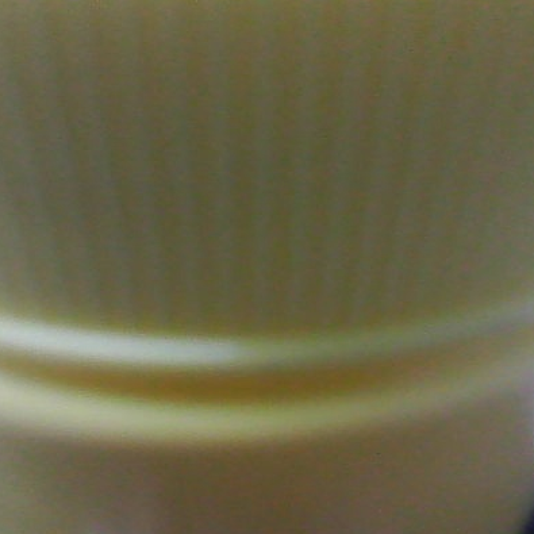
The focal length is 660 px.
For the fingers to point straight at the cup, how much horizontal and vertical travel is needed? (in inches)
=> left by 0.2, up by 1.3
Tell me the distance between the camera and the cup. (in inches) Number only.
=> 4.3
